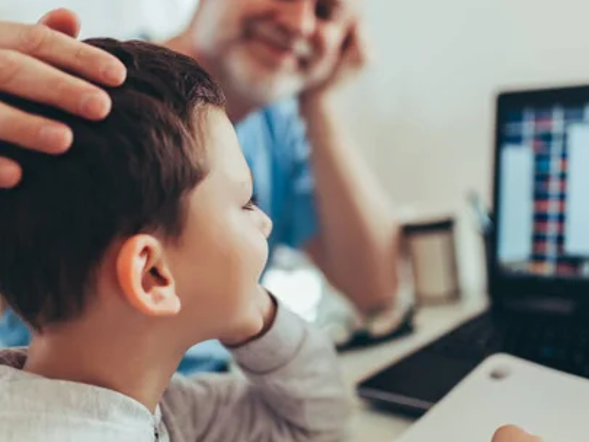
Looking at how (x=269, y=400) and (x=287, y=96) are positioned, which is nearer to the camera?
(x=269, y=400)

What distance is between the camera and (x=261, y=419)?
685 millimetres

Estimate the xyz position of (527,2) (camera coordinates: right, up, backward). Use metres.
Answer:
(0.34, 0.32, -1.10)

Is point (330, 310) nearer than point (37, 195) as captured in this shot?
No

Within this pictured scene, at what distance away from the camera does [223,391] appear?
2.28 feet

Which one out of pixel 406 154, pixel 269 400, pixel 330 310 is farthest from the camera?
pixel 406 154

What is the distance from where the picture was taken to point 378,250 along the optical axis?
1146mm

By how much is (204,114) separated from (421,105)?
2.66ft

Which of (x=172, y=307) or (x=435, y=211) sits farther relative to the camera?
(x=435, y=211)

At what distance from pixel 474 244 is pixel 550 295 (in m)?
0.32

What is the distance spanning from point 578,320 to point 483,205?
0.33 meters

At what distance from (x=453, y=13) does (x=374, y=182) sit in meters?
0.29

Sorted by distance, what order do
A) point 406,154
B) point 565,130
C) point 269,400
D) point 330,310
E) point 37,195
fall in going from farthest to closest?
point 406,154, point 330,310, point 565,130, point 269,400, point 37,195

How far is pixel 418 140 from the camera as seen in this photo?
1.28 m

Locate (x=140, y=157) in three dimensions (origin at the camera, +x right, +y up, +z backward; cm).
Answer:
(-9, 4, -46)

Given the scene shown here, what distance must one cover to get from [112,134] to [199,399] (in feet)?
0.98

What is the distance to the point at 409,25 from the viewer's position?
4.12 feet

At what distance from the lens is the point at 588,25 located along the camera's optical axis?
104 centimetres

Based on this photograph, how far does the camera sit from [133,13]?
1.40 meters

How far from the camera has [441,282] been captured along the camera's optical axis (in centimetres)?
108

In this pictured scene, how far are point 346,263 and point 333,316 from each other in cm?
14

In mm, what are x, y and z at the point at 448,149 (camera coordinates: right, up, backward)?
(251, 117, -1240)

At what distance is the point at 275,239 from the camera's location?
1.21 m
